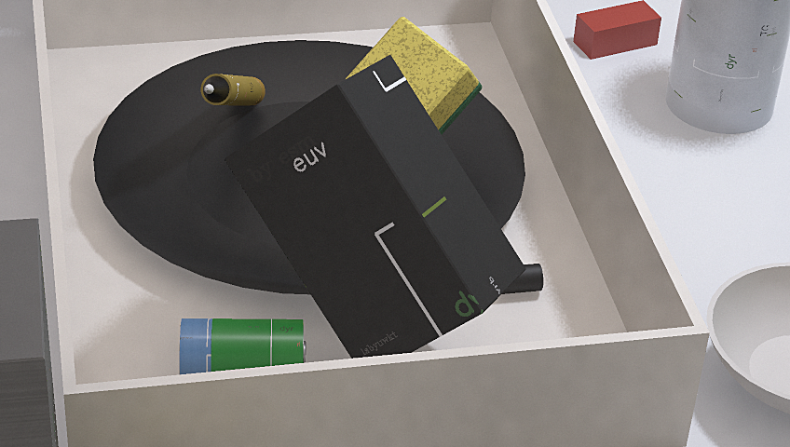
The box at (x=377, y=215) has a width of 0.098 metres.
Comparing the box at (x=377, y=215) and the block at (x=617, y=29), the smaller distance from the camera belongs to the box.
